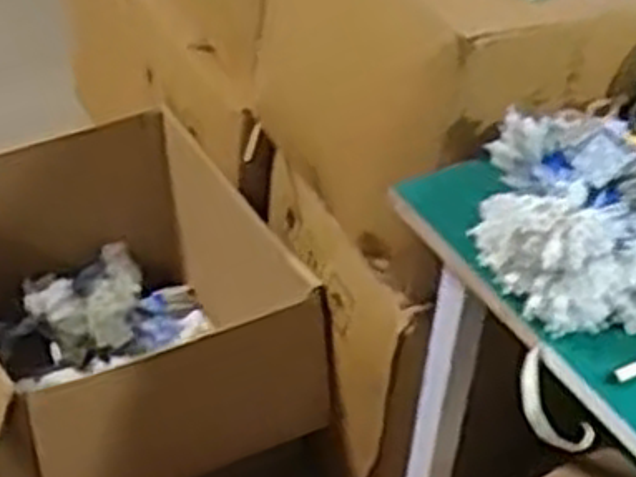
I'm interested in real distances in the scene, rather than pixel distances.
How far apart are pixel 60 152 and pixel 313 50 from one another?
1.994 ft

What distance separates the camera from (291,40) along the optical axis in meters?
1.493

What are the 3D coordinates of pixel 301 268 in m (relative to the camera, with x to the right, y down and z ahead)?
(-0.025, 0.045, 1.698)

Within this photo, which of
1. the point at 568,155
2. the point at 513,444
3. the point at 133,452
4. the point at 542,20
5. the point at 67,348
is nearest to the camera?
the point at 568,155

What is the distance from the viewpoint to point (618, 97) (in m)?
1.296

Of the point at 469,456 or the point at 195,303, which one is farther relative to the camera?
the point at 195,303

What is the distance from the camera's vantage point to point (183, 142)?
183.4 centimetres

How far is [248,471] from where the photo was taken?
5.321 feet

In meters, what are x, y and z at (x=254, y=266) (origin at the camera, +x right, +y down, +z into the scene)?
(-0.104, 0.047, 1.891)

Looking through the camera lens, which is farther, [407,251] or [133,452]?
[133,452]

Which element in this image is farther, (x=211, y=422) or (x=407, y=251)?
(x=211, y=422)

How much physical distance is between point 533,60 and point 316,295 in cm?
52.7

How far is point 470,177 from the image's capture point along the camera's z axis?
1.208m

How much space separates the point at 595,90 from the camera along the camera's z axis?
126.2 cm

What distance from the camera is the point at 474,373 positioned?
133.5 cm

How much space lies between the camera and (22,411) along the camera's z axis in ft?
4.684

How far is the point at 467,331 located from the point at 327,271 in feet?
1.010

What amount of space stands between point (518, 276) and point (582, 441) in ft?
0.584

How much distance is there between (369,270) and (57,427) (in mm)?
444

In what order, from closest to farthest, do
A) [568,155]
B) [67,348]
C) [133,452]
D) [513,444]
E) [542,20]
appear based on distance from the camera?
[568,155] → [542,20] → [513,444] → [133,452] → [67,348]

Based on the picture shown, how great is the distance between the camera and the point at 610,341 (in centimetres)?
103.2

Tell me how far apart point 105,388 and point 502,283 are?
0.622 m

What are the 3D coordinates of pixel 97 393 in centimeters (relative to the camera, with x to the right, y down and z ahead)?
(-28.1, 19.7, 146.6)
